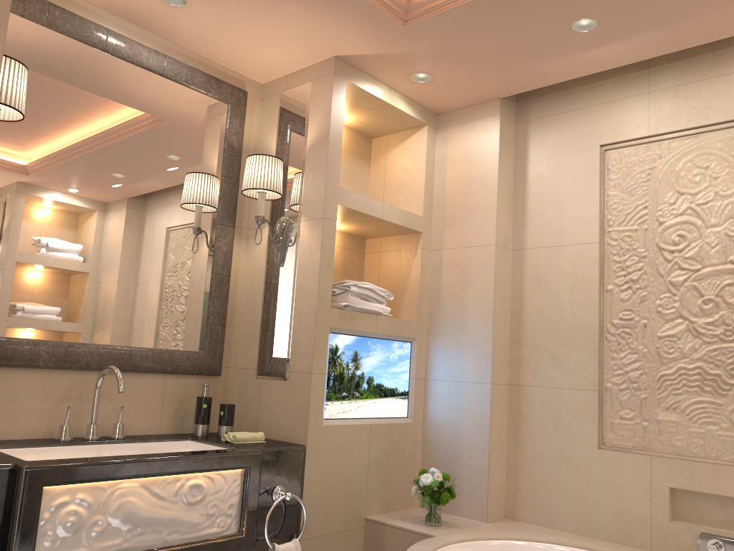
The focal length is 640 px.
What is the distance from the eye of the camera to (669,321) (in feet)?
8.43

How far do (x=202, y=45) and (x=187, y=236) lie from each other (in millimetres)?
825

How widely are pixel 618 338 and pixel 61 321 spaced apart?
7.24 feet

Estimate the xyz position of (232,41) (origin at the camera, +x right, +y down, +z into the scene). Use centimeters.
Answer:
(-57, -99, 269)

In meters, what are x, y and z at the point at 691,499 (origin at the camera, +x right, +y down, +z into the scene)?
(1.24, 0.86, 2.43)

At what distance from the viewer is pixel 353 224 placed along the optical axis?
308cm

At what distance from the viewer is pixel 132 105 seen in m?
2.54

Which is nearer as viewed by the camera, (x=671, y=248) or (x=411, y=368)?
(x=671, y=248)

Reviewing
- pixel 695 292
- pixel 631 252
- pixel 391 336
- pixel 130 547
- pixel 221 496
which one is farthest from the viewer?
pixel 391 336

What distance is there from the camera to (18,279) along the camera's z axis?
219cm

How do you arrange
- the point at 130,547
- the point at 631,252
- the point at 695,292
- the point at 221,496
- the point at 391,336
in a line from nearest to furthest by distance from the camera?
1. the point at 130,547
2. the point at 221,496
3. the point at 695,292
4. the point at 631,252
5. the point at 391,336

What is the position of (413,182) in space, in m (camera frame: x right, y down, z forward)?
(0.24, -0.47, 3.25)

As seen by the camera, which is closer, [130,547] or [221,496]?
[130,547]

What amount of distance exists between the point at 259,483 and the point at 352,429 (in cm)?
55

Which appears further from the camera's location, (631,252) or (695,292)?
(631,252)

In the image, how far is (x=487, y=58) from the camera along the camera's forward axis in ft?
8.84

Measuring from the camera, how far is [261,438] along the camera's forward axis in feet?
8.24

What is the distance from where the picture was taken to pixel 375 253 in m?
3.35

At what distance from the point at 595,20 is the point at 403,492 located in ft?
7.04

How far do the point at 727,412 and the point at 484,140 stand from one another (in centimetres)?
157

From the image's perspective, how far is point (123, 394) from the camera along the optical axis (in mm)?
2473

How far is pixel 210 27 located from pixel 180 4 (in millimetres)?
173

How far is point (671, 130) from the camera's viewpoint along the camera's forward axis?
2.65m
